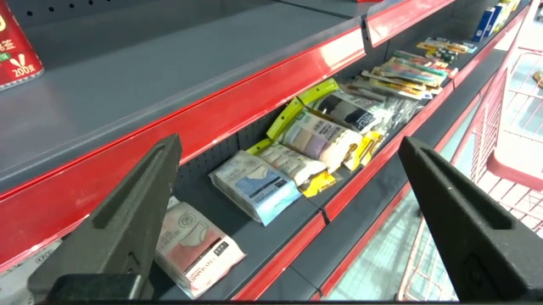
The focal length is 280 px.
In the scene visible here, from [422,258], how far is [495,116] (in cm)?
69.0

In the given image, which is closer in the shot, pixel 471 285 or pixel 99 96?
pixel 471 285

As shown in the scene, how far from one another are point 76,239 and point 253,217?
56.9cm

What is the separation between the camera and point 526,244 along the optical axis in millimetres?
75

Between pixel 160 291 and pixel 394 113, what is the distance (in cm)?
77.9

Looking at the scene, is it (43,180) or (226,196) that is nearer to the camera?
(43,180)

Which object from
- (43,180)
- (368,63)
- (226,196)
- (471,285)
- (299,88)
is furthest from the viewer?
(368,63)

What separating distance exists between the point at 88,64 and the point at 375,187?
3.708ft

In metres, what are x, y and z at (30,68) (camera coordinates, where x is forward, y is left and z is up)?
(0.251, 0.220, 0.082)

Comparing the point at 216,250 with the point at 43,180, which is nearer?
the point at 43,180

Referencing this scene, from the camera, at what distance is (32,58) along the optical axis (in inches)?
9.90

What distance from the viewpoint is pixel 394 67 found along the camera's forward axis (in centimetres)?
111.7

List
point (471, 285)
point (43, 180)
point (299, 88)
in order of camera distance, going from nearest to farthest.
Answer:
point (471, 285) → point (43, 180) → point (299, 88)

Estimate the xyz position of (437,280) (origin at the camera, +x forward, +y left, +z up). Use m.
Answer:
(1.046, -0.628, -0.464)

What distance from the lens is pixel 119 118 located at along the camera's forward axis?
0.20 m

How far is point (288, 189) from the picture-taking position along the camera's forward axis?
650 mm

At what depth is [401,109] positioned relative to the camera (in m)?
0.89

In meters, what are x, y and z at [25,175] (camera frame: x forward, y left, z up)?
(0.170, 0.152, -0.011)

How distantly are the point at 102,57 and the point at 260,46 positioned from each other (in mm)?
170

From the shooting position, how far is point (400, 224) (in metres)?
1.21

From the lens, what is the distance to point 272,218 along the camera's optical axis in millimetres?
627

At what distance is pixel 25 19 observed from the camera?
1.200 ft

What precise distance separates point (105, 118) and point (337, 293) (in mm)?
1023
